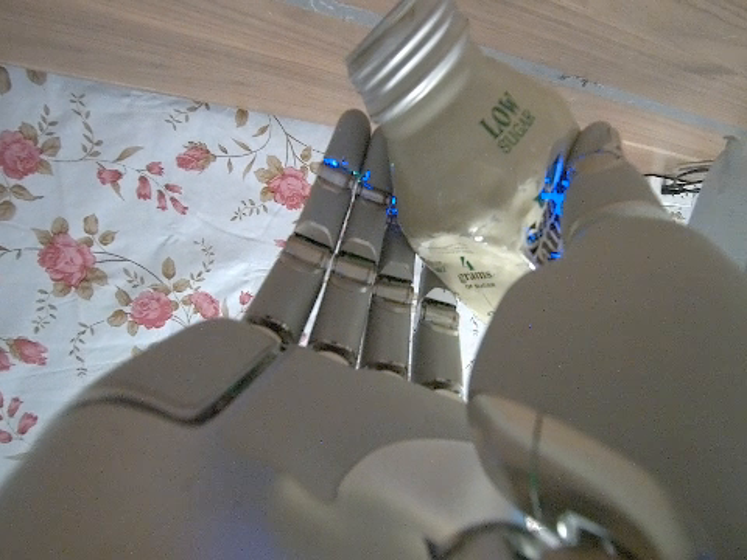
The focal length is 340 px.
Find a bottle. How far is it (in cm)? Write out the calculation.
Location: (480, 126)
Edges: (357, 45), (554, 242)
Apparent size = √((554 − 357)² + (242 − 45)²) = 279 px
True size ≈ 7.7 cm
Depth = focal length × true size / apparent size = 340 × 7.7 / 279 = 9.4 cm
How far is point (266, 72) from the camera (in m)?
0.34
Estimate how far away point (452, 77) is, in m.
0.10
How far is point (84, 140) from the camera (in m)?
0.41
